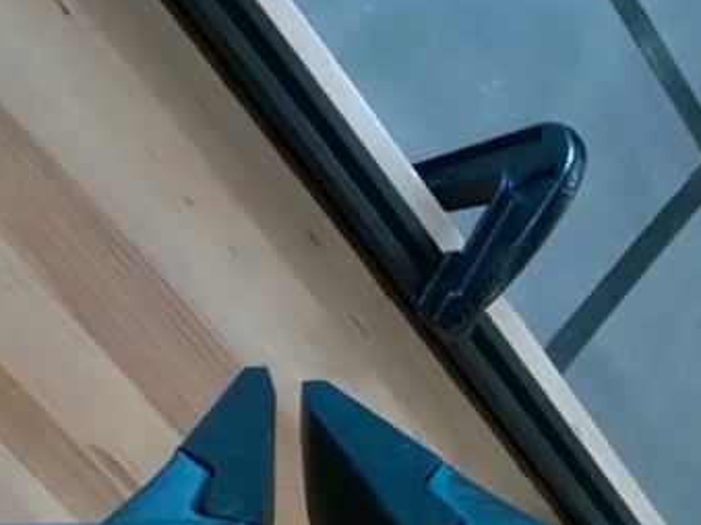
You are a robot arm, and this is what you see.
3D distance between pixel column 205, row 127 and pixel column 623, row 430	154 cm
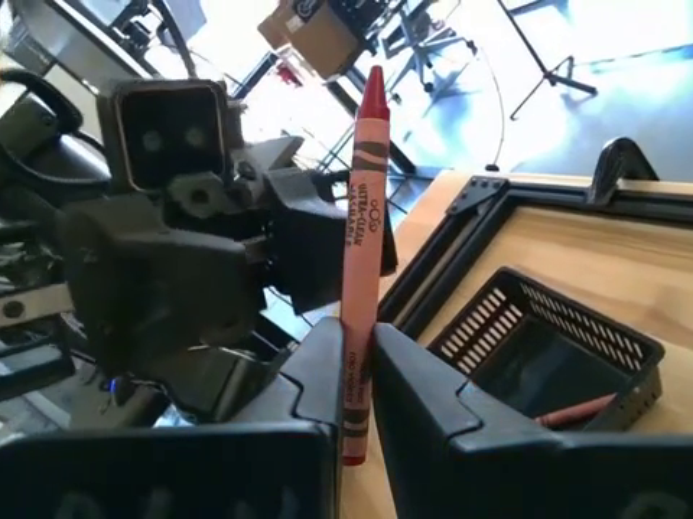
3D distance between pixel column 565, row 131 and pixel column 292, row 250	220 cm
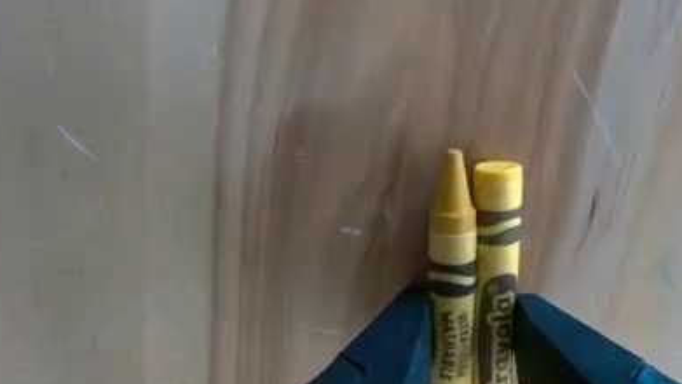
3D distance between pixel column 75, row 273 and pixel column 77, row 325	1 cm
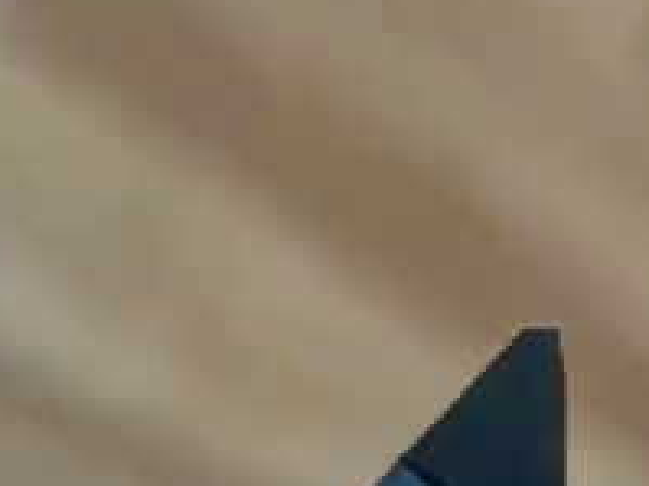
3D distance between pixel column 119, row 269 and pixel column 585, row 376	13 cm
